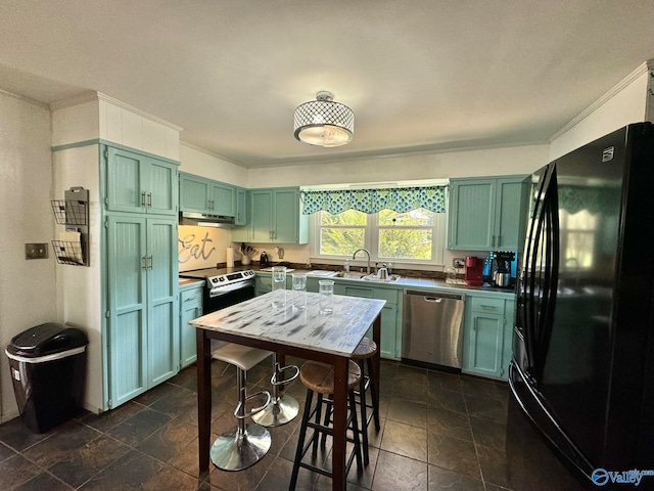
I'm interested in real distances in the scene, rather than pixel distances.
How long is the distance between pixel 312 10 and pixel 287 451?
248cm

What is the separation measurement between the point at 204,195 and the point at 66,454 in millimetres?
2488

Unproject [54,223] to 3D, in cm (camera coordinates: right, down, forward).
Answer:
(-225, -18, 216)

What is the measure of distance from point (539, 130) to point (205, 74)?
9.58ft

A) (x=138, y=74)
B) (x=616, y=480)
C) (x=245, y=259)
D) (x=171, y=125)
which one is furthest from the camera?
(x=245, y=259)

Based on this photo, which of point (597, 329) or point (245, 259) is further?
point (245, 259)

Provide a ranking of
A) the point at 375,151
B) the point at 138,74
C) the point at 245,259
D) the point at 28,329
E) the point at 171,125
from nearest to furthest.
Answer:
1. the point at 138,74
2. the point at 28,329
3. the point at 171,125
4. the point at 375,151
5. the point at 245,259

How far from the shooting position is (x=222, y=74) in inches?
64.9

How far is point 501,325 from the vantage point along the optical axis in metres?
2.60

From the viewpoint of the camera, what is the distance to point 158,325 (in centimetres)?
244

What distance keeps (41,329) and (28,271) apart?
48 cm

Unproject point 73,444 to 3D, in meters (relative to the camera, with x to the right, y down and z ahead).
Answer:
(-1.71, 1.34, 1.76)

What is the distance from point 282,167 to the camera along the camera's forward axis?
393cm

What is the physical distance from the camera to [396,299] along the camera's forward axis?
2961 millimetres

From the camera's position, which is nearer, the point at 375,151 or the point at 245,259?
the point at 375,151

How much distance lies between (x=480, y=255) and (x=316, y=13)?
300 centimetres

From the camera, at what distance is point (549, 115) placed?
216 centimetres

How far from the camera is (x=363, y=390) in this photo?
5.45ft

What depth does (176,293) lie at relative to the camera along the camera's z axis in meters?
2.60

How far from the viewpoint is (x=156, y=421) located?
199 centimetres

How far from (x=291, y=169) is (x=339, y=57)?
248 cm

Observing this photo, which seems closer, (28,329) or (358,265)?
(28,329)

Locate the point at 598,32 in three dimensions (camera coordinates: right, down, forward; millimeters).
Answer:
(1301, -1021, 1253)
